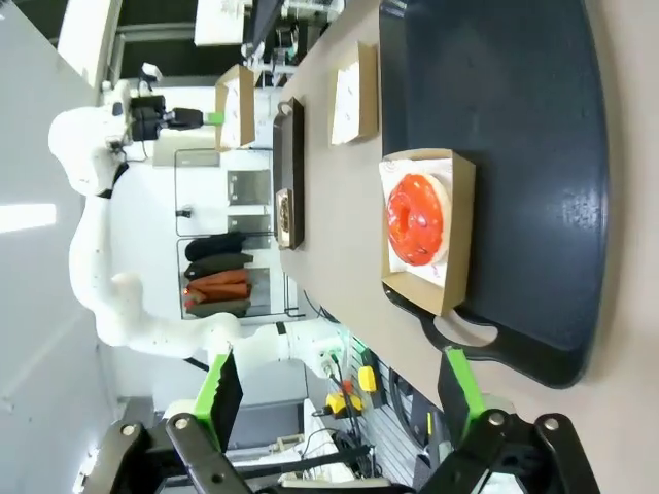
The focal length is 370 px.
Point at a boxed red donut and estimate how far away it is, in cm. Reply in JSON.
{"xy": [426, 182], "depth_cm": 33.4}
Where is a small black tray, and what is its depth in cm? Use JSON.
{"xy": [492, 81], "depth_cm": 27.4}
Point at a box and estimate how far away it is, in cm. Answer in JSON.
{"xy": [426, 292], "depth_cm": 37.2}
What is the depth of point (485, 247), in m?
0.31
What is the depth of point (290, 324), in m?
1.09
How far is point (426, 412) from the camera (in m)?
0.65
